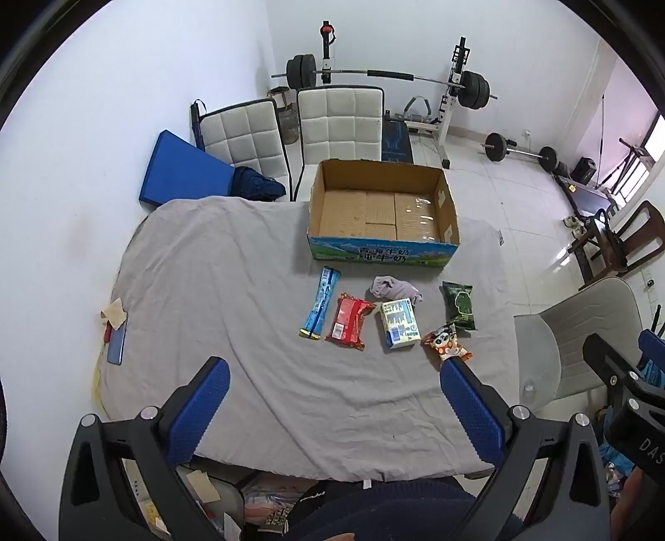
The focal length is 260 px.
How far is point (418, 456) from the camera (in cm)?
34.7
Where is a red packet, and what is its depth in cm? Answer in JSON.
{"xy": [348, 320], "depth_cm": 46.4}
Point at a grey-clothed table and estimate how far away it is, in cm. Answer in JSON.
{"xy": [216, 299], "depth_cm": 54.3}
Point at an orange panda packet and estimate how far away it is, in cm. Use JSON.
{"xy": [446, 343], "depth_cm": 42.5}
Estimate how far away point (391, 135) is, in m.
1.63
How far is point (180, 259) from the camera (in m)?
0.59
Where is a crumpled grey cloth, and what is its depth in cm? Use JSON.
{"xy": [394, 286], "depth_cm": 48.3}
